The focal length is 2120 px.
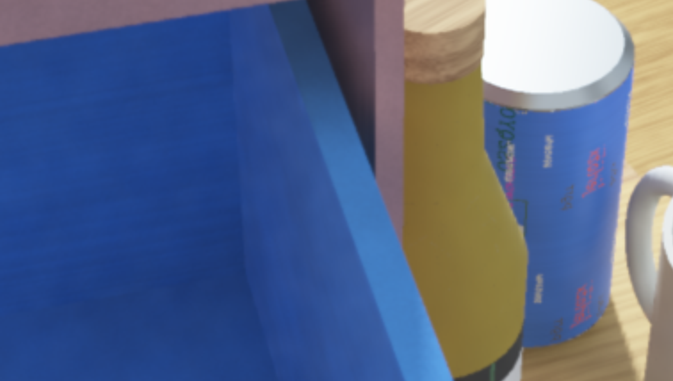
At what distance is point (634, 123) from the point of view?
2123 millimetres

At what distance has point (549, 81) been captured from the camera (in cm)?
71.0

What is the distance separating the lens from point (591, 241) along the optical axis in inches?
29.71

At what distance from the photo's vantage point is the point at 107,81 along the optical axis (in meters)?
0.514

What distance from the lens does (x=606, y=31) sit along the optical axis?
2.392ft

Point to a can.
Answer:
[559,146]

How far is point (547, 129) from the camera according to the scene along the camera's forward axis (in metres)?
0.710

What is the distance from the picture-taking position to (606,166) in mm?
735

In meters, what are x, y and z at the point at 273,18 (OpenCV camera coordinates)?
(-0.013, -0.036, 0.443)

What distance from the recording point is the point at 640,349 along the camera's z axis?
78.5cm
